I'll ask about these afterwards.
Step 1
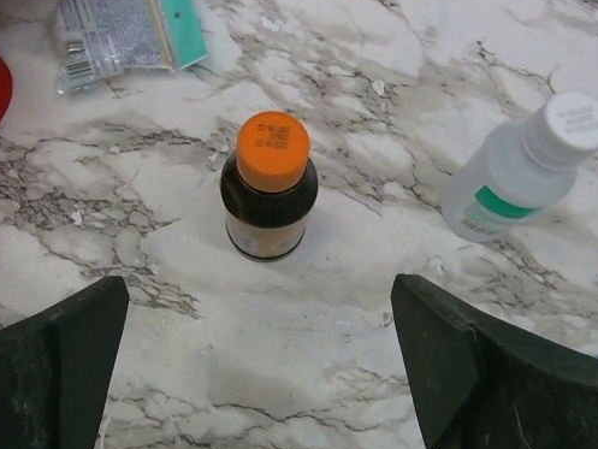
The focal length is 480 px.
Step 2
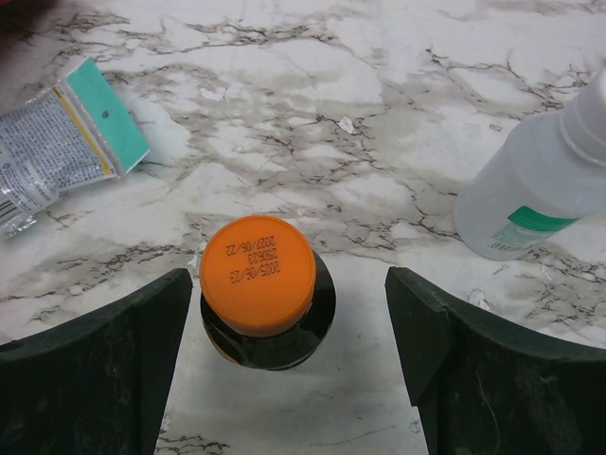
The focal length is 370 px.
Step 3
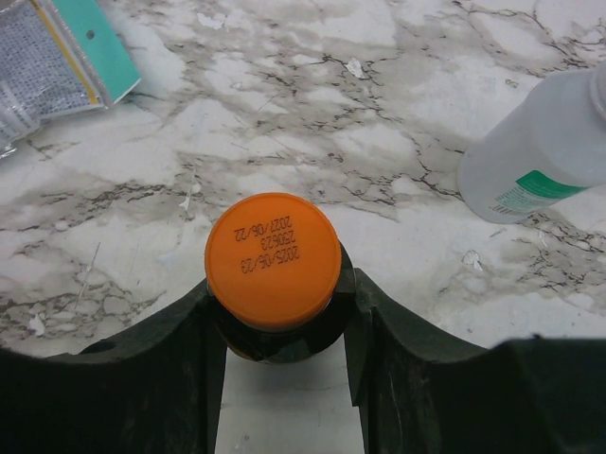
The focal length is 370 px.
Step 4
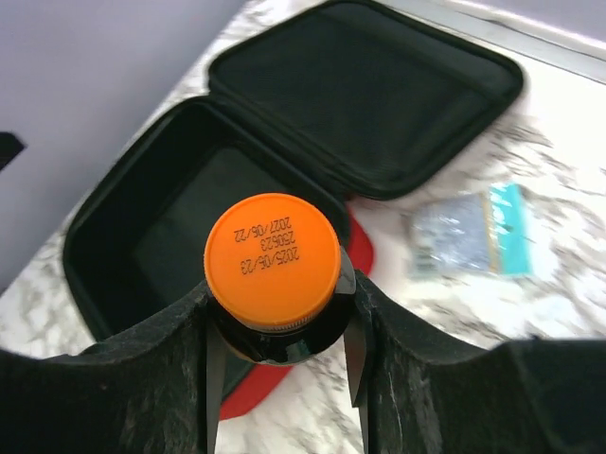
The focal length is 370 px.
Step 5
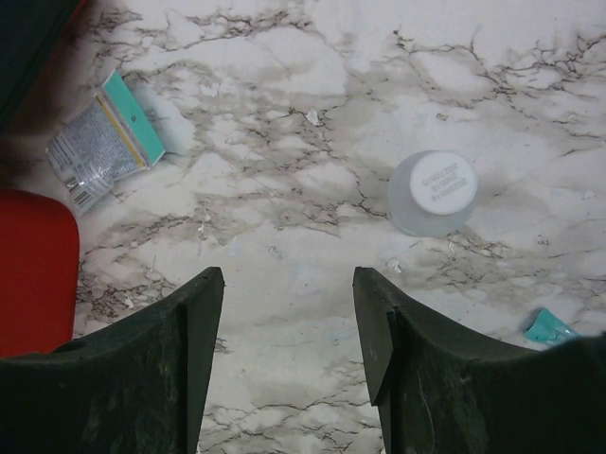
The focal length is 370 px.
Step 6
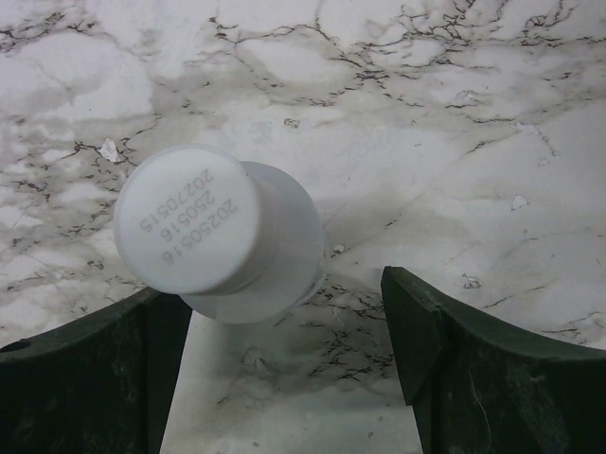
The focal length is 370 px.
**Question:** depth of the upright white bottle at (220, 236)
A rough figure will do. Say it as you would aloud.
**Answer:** seven centimetres

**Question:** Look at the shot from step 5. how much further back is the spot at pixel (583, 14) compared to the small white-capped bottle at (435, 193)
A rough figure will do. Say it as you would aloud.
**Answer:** eight centimetres

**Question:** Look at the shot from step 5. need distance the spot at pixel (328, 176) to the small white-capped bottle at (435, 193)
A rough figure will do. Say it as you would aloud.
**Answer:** twelve centimetres

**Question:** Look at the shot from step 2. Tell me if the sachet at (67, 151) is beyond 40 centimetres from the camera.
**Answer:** nope

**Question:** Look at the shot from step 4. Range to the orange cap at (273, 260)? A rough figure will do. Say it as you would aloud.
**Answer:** nine centimetres

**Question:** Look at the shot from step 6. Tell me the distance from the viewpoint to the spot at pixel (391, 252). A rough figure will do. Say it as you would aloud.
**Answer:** sixteen centimetres

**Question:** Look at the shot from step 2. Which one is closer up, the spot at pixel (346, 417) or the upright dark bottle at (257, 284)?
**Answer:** the upright dark bottle at (257, 284)

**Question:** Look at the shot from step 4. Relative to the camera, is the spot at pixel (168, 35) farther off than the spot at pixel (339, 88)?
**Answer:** yep

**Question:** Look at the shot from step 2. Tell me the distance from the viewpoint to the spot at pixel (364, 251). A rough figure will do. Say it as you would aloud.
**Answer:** twenty centimetres

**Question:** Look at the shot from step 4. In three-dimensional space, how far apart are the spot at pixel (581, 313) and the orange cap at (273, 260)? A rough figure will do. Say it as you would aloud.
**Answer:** twenty-nine centimetres

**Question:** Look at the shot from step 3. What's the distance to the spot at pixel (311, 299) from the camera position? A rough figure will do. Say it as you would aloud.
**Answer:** eight centimetres

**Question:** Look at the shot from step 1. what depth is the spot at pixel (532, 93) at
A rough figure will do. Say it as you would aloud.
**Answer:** thirty-two centimetres

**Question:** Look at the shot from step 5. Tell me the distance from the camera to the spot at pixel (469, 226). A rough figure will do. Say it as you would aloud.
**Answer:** twenty-five centimetres

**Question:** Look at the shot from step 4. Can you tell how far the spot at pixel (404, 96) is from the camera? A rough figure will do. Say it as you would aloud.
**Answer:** thirty-two centimetres

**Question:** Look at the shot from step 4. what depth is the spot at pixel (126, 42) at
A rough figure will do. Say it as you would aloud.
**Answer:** forty-eight centimetres

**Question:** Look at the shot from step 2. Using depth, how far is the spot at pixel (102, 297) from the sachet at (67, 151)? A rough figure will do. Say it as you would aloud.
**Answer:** eight centimetres

